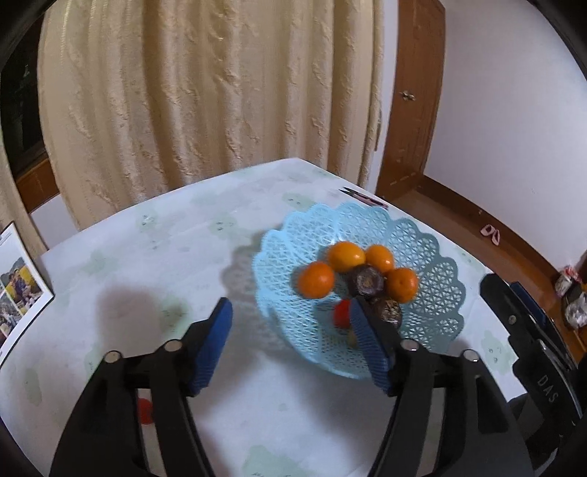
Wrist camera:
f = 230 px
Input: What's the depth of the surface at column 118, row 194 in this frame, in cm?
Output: about 46.8 cm
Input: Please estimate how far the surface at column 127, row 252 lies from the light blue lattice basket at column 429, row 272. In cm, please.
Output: about 41.7 cm
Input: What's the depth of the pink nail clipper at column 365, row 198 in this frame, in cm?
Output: about 40.4 cm
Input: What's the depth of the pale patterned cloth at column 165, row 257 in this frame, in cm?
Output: about 27.9 cm
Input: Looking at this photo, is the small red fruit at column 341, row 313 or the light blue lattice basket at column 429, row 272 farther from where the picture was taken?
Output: the light blue lattice basket
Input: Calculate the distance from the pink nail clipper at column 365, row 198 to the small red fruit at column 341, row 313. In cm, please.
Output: about 27.2 cm
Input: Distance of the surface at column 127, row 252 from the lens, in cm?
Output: about 28.1 cm
